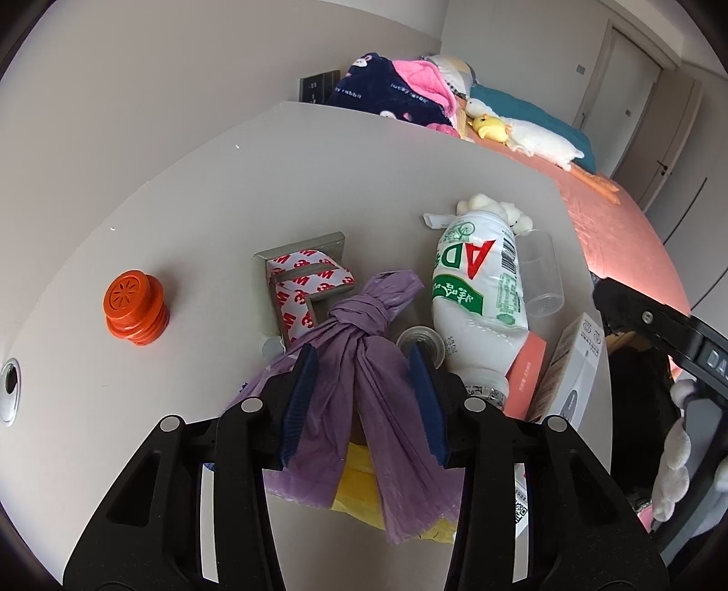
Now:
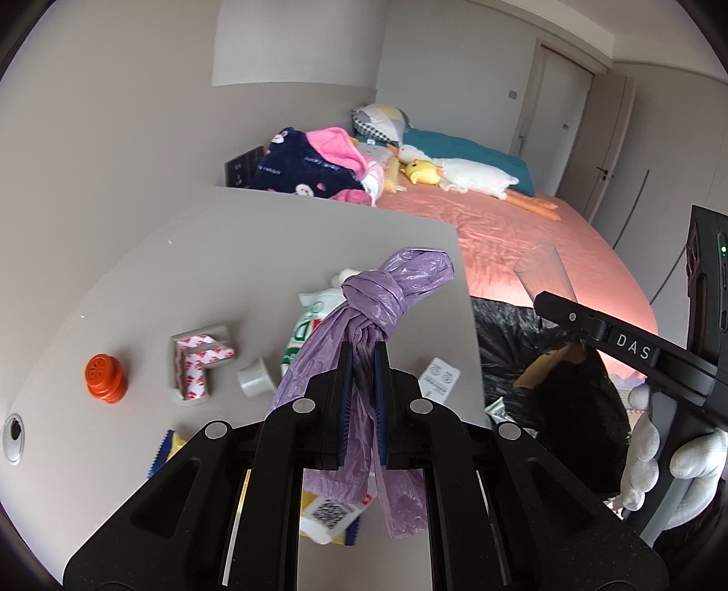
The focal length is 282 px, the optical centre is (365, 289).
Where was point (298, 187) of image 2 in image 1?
[383, 113]
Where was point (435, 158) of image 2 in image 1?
[503, 116]
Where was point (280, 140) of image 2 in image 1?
[363, 64]
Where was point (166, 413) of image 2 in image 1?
[231, 363]
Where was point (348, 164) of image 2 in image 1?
[437, 99]
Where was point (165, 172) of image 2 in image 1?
[236, 73]
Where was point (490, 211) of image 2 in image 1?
[556, 179]
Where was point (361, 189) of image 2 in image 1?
[450, 125]
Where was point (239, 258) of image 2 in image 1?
[333, 167]
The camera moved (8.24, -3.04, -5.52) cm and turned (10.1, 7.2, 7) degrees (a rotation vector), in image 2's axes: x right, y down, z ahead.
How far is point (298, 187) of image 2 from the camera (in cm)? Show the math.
In image 1: (383, 113)
Lens distortion: too large to triangulate
Depth ≈ 59.4 cm
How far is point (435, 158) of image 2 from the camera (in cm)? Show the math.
In image 1: (503, 116)
Lens distortion: too large to triangulate
Depth ≈ 157.8 cm
